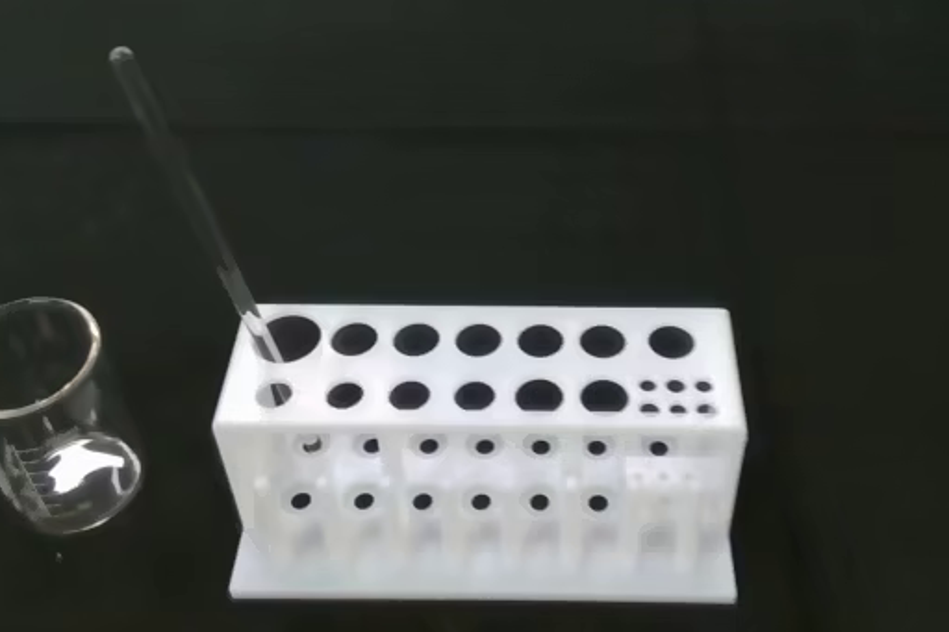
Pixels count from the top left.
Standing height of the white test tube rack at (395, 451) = 8.8 cm
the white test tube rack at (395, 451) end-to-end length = 22.6 cm
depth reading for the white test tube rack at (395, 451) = 49.5 cm
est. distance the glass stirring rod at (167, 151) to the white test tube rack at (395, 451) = 16.0 cm
